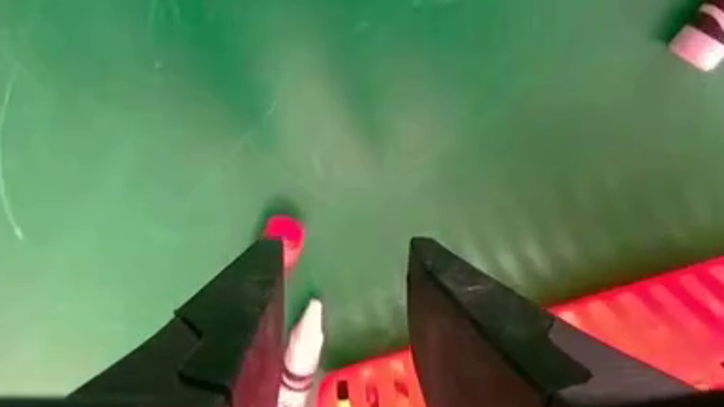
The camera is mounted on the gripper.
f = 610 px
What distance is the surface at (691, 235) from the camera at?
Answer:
0.153 m
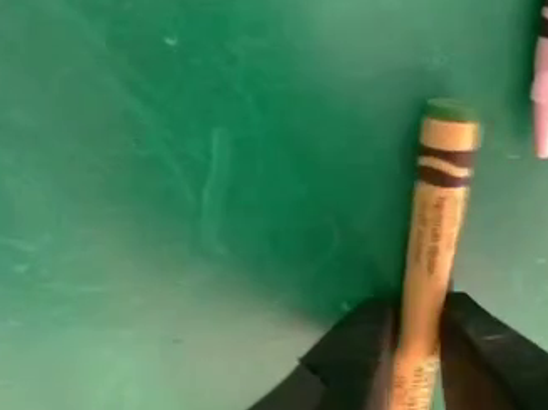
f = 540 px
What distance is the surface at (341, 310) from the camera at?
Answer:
0.103 m
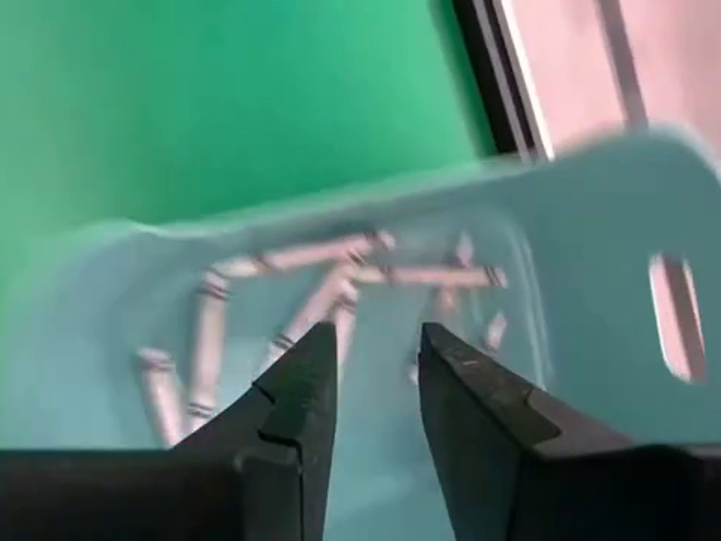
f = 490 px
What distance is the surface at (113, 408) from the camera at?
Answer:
0.237 m
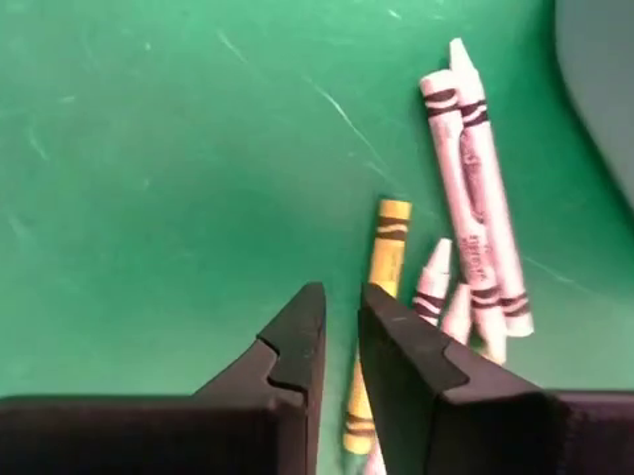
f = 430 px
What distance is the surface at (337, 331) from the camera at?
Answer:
0.133 m
